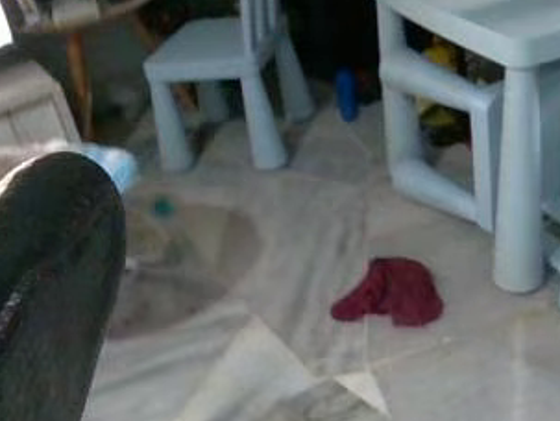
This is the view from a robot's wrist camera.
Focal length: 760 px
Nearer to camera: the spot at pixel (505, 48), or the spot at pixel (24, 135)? That would be the spot at pixel (505, 48).
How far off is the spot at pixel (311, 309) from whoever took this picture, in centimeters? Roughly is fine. It's about 131 cm away.
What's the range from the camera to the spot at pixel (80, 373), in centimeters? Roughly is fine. Somewhere near 9 cm.
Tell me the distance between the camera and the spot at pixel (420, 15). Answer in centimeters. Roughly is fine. I'd say 122 cm.
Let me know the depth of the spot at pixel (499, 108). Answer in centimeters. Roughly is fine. About 117 cm from the camera.
